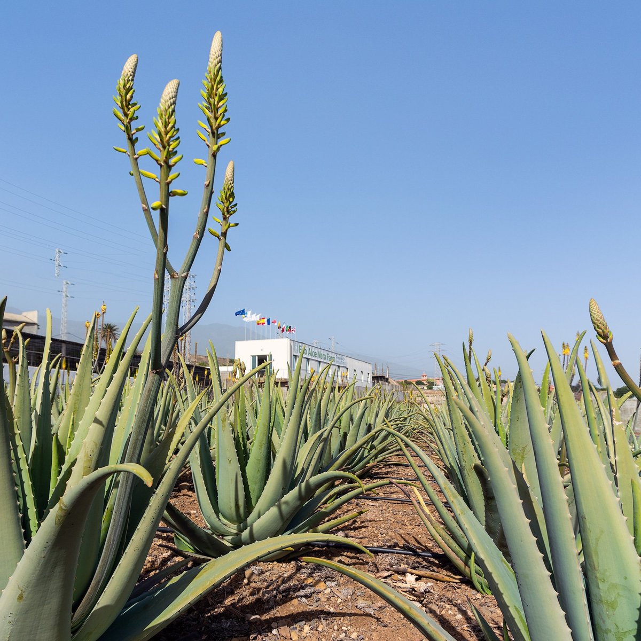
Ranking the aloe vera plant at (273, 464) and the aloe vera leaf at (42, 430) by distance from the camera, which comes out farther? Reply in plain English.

Of the aloe vera plant at (273, 464) and the aloe vera leaf at (42, 430), the more remote from the camera is the aloe vera plant.

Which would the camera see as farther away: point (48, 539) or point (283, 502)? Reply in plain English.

Of the two, point (48, 539) and point (283, 502), the farther is point (283, 502).

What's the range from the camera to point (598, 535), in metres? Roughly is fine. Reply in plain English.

From the viewpoint of this photo, point (598, 535) is 1.4 m away.

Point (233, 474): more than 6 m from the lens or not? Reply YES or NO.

NO

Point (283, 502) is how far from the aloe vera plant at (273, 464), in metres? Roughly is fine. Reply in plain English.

The vector from the aloe vera plant at (273, 464) to point (283, 502) has a length of 0.4 m.

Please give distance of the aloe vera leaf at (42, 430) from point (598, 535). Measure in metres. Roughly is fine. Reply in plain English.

The segment joining the aloe vera leaf at (42, 430) and point (598, 535) has a length of 1.3 m.

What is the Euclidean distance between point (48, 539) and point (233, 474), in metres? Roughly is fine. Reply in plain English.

Point (48, 539) and point (233, 474) are 1.1 m apart.

